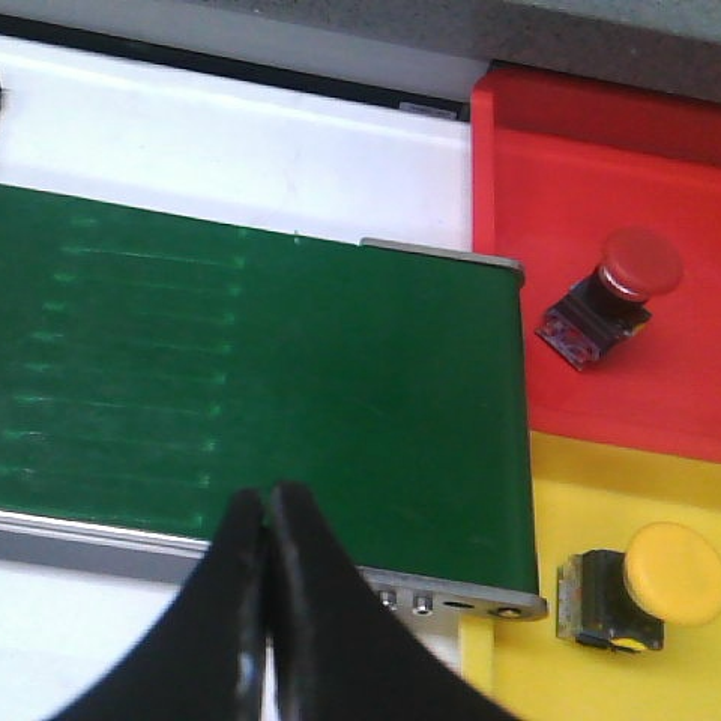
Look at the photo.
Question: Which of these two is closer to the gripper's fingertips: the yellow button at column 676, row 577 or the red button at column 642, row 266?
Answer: yellow button

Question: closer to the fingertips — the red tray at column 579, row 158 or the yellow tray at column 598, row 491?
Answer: yellow tray

